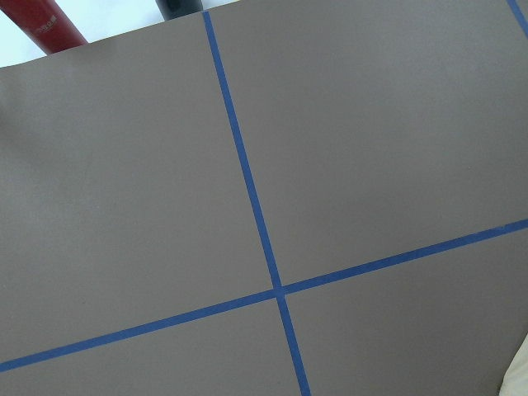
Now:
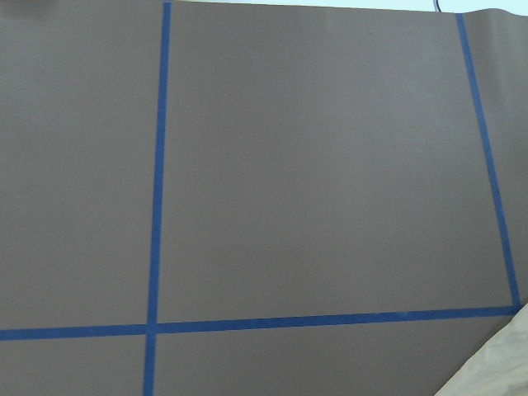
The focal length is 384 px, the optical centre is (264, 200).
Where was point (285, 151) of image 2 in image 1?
[349, 111]
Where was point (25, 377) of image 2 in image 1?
[188, 355]
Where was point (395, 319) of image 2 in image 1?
[495, 234]
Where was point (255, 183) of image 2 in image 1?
[331, 147]
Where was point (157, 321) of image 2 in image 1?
[282, 284]
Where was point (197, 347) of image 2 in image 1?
[322, 299]
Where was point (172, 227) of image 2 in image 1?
[270, 203]
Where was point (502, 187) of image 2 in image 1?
out of view
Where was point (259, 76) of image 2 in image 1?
[306, 52]
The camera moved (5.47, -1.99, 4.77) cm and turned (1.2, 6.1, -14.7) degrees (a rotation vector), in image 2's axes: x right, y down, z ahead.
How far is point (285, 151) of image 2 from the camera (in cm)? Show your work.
In image 1: (349, 111)
Lens distortion: small
With the camera's turn undone = (349, 111) rotated by (-1.2, -6.1, 14.7) degrees = (325, 140)
Disparity in x = 325 - 285 = 40 px
Pixels from centre = 325 - 264 = 61 px
Depth = (focal length * move right - pixels from centre * move ahead) / disparity = (384 * 5.47 - 61 * 4.77) / 40 = (2100.48 - 290.97) / 40 = 1809.51 / 40 = 45.2 cm
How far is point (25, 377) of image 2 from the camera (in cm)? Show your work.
In image 1: (188, 355)
Lens distortion: small
With the camera's turn undone = (188, 355) rotated by (-1.2, -6.1, 14.7) degrees = (104, 339)
Disparity in x = 104 - 25 = 79 px
Pixels from centre = 104 - 264 = -160 px
Depth = (focal length * move right - pixels from centre * move ahead) / disparity = (384 * 5.47 - (-160) * 4.77) / 79 = (2100.48 - (-763.2)) / 79 = 2863.68 / 79 = 36.2 cm
